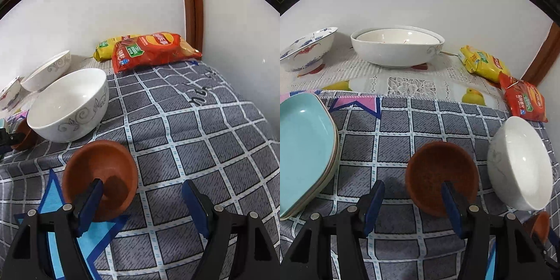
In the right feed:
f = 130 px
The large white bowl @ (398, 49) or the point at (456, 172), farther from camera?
Out of the large white bowl @ (398, 49) and the point at (456, 172), the one further from the camera is the large white bowl @ (398, 49).
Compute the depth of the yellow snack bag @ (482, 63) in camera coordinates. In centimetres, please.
The distance between the lens and the yellow snack bag @ (482, 63) is 26.0 centimetres.
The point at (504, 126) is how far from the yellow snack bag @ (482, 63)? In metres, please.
Measured point to point, the yellow snack bag @ (482, 63) and the point at (504, 126) are 0.228 metres apart.
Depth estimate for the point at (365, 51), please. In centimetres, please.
The camera is separated from the point at (365, 51) by 17.5 centimetres.
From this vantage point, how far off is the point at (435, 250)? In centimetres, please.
The distance between the lens and the point at (435, 250) is 8.6 centimetres.
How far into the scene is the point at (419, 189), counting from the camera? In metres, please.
The point at (419, 189) is at a depth of 0.113 metres.
